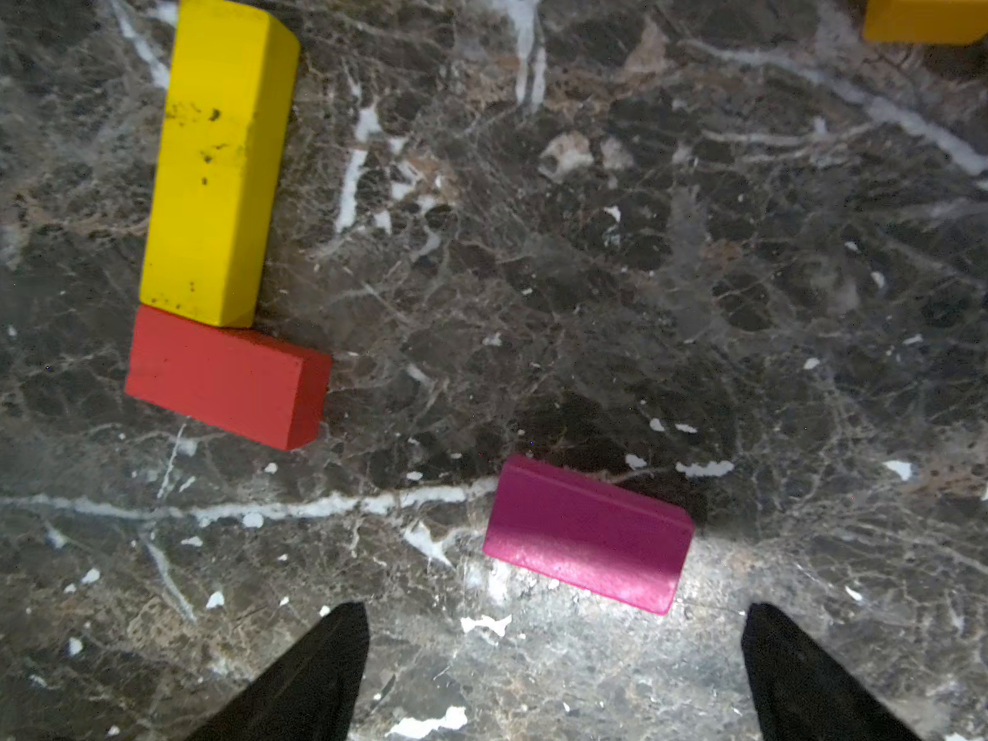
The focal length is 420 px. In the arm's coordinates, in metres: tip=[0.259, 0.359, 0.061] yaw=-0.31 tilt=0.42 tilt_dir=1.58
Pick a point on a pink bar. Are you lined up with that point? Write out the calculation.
Pink bar: at (587, 531)
Going straight down, the gripper lands at: (569, 552)
Gap right in the image ≈ 0.005 m
Gap up in the image ≈ 0.006 m
Image right, in the arm's axes = (cos(yaw), sin(yaw)) = (cos(-0.31), sin(-0.31)) = (0.952, -0.305)
Image up, in the arm's axes = (-sin(yaw), cos(yaw)) = (0.305, 0.952)
Move = gap right × image right + gap up × image up = 0.005 × (0.952, -0.305) + 0.006 × (0.305, 0.952) = (0.007, 0.004) m
New position = tip + move = (0.259, 0.359) + (0.007, 0.004) = (0.266, 0.363) m
Length of the move = √(0.007² + 0.004²) = 0.008 m
Lined up (within 0.02 m)? 0.008 < 0.02, so yes
